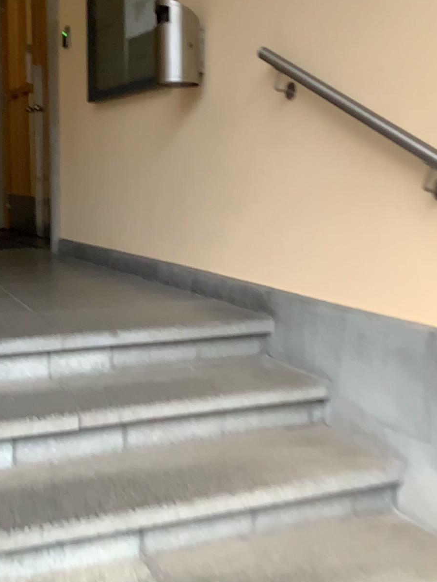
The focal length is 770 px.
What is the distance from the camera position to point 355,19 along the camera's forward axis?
7.34 feet

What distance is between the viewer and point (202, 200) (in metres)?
3.13

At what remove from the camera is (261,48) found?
2.69 meters

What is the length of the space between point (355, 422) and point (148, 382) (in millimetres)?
628

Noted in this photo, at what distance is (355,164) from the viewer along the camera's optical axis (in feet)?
7.51

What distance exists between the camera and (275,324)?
2632 millimetres

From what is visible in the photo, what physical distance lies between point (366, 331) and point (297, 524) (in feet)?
1.86

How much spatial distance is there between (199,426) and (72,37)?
3.16 m

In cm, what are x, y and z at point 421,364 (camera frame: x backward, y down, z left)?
(-205, 19, -53)

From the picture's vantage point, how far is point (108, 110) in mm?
4081

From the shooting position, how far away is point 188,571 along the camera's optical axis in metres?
1.84

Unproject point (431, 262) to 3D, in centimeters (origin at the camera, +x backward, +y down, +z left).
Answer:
(-204, -8, -56)

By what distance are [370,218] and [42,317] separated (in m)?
1.17

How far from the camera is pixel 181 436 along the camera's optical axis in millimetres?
2209

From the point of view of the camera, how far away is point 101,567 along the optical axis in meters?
1.83

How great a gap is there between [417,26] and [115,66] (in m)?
2.20

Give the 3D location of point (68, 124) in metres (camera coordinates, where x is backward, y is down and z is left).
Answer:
(-4.69, -1.03, 0.93)

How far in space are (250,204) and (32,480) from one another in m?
1.30
